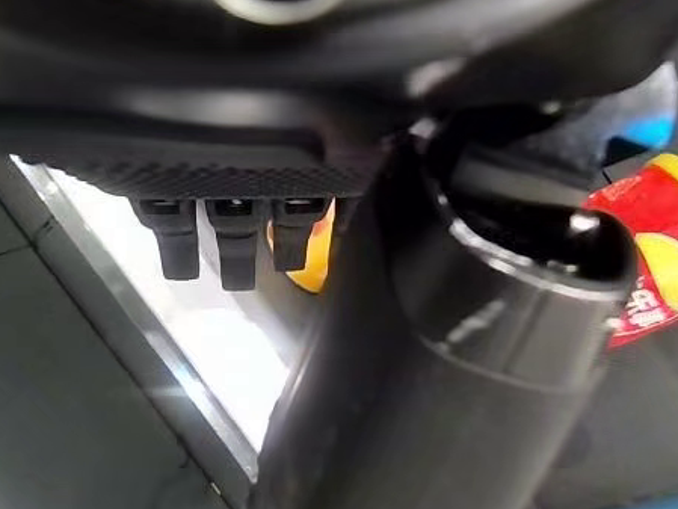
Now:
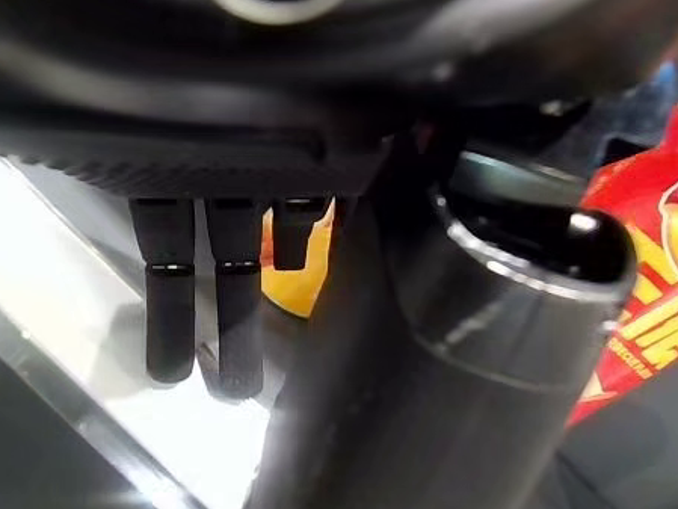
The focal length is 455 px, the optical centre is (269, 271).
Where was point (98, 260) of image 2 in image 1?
hidden
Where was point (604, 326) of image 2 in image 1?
on the gripper
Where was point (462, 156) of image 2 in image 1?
on the gripper
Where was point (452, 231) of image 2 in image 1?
on the gripper
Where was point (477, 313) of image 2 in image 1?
on the gripper
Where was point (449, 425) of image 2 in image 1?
on the gripper
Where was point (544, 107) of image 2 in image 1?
on the gripper
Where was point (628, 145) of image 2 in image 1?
on the gripper
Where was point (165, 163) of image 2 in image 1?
on the gripper
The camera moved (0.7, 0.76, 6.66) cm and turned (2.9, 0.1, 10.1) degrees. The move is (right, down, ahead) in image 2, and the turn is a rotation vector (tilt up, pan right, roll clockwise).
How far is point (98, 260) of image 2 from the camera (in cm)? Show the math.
Match in image 1: hidden, so can't triangulate
Estimated depth: about 15.0 cm
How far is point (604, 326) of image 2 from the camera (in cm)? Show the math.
Match in image 1: it moves with the camera, so can't triangulate
Estimated depth: about 4.8 cm
